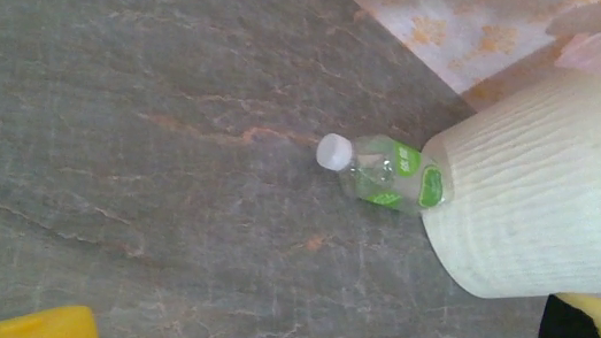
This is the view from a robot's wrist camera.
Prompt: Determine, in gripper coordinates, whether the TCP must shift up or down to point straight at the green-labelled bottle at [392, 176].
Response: down

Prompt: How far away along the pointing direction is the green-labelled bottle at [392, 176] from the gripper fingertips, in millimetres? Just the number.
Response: 305

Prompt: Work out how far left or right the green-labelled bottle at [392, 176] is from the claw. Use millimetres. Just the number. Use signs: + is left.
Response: -70

